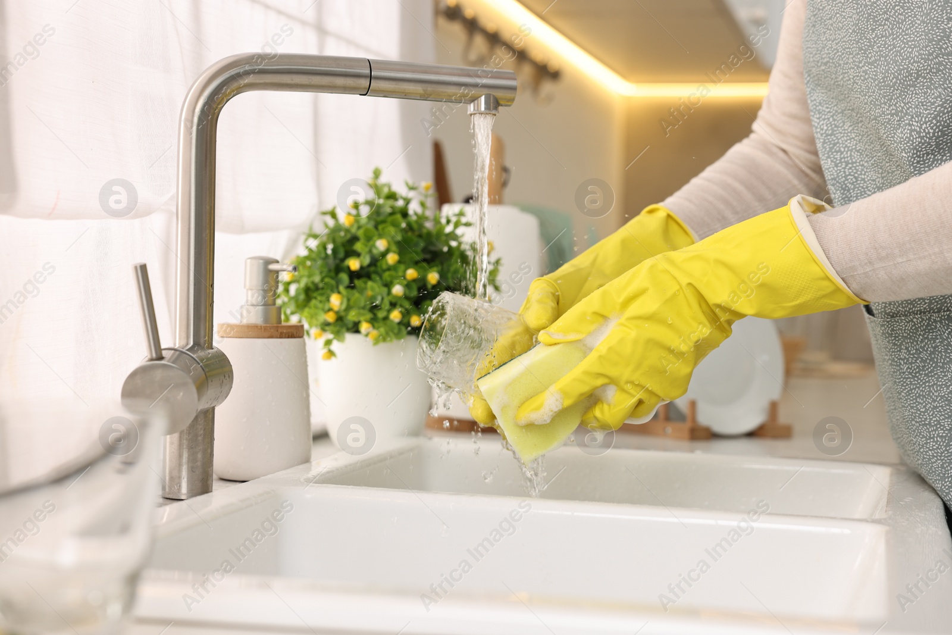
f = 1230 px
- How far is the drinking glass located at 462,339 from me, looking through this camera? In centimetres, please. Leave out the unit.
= 88.9
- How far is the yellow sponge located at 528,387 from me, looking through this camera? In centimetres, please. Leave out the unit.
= 86.2
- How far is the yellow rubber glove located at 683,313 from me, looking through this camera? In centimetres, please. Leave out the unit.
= 87.8
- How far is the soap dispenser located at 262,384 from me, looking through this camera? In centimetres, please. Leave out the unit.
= 95.3
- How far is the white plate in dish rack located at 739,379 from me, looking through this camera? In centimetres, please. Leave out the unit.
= 146.4
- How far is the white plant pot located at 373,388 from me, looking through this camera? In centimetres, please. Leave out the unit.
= 114.8
